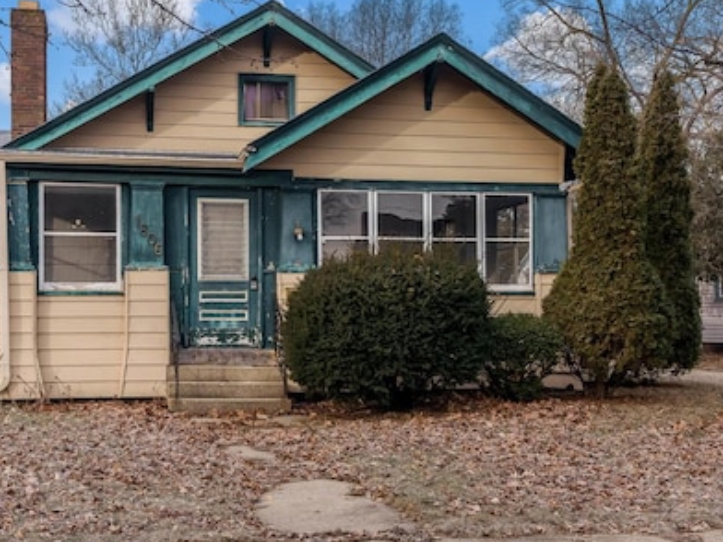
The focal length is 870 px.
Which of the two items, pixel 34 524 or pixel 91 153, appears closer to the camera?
pixel 34 524

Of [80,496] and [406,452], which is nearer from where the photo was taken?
[80,496]

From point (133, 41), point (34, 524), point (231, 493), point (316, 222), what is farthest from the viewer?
point (133, 41)

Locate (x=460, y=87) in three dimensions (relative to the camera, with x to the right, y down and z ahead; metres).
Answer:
(1.33, -2.50, 11.98)

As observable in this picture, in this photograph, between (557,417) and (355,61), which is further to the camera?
(355,61)

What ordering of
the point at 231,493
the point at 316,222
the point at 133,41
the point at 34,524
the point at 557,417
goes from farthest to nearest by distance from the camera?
the point at 133,41 > the point at 316,222 > the point at 557,417 > the point at 231,493 > the point at 34,524

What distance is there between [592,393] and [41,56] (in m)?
9.30

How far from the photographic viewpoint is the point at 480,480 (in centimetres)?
646

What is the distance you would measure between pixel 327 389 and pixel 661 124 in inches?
299

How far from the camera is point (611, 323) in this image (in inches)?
403

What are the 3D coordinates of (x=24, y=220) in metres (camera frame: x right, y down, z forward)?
(-4.22, -0.64, 10.75)

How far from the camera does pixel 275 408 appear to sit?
1026 cm

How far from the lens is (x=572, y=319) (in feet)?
34.4

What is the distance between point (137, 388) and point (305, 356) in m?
2.73

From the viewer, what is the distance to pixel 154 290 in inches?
438

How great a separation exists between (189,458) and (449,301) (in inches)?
144

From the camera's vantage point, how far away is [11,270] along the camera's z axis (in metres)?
10.6

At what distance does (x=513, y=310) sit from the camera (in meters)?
12.0

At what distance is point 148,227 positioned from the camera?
1118 cm

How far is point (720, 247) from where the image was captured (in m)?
21.5

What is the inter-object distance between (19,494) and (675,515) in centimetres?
429

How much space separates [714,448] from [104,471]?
5251 millimetres

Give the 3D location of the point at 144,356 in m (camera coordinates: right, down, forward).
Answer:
(-2.81, 1.11, 11.15)
